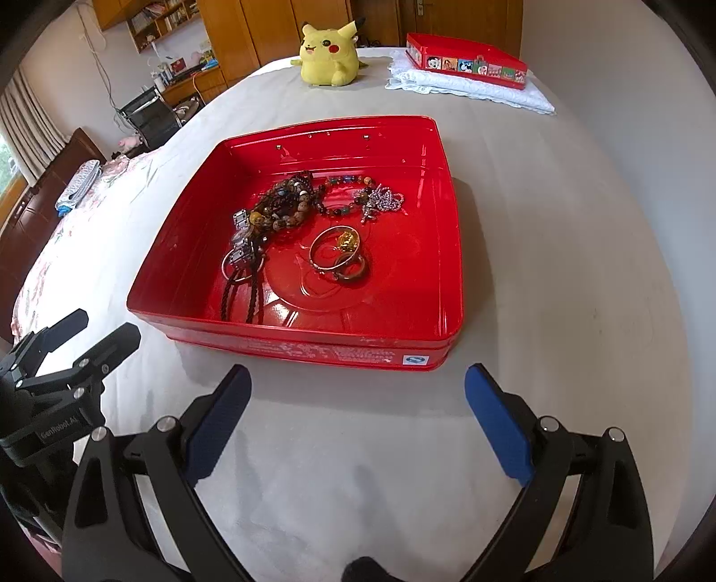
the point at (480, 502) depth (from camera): 13.2 centimetres
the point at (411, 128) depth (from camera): 24.2 centimetres
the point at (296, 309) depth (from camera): 22.0 centimetres
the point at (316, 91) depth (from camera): 46.1 centimetres
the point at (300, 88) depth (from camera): 48.6 centimetres
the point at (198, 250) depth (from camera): 25.2 centimetres
